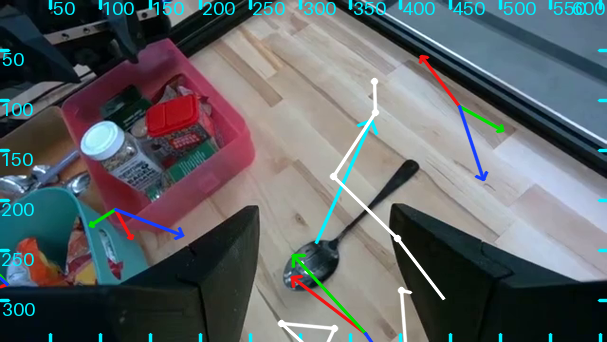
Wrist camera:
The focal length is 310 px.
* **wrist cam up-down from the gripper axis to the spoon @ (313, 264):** Down by 15.2 centimetres.
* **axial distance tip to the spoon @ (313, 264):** 17.5 centimetres.
